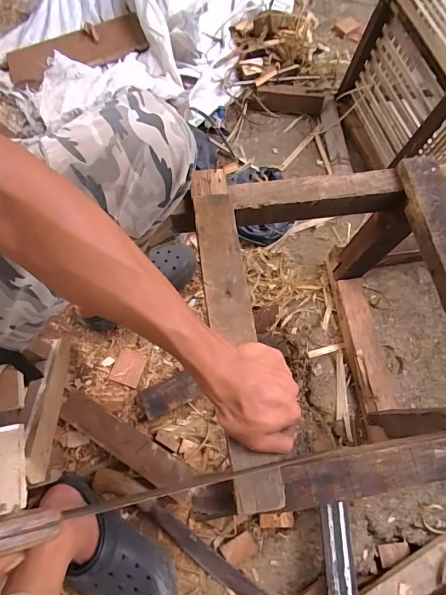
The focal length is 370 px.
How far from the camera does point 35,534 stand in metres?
0.249

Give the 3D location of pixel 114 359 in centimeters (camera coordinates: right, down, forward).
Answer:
(-22.7, 13.0, 78.0)

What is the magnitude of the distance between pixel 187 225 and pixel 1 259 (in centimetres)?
23.8

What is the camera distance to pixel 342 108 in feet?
3.270

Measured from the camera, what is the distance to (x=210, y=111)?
1.016 meters

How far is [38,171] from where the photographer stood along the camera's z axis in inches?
10.46

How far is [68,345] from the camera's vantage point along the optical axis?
79.6 centimetres

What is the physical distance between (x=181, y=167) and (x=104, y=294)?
0.611 ft

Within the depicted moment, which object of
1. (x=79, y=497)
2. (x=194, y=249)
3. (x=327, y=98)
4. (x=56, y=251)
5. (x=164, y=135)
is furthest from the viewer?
(x=327, y=98)

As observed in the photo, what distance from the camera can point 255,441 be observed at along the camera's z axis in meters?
0.367

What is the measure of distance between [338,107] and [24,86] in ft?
2.790

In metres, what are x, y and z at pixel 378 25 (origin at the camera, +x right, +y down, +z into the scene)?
(0.358, -0.626, 0.836)

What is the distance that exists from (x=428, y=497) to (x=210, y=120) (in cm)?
97.8

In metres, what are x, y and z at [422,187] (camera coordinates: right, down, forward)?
(0.280, -0.154, 0.515)

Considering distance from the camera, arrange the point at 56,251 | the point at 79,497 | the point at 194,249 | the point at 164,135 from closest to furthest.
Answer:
the point at 56,251
the point at 164,135
the point at 79,497
the point at 194,249

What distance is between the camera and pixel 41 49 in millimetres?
956

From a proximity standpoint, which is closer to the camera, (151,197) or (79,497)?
(151,197)

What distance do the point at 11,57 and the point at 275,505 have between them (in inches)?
48.12

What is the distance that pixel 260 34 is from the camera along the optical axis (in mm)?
1013

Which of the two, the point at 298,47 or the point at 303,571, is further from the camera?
the point at 298,47

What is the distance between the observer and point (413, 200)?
1.699 ft

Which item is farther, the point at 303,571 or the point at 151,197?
the point at 303,571

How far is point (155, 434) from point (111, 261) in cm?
52.9
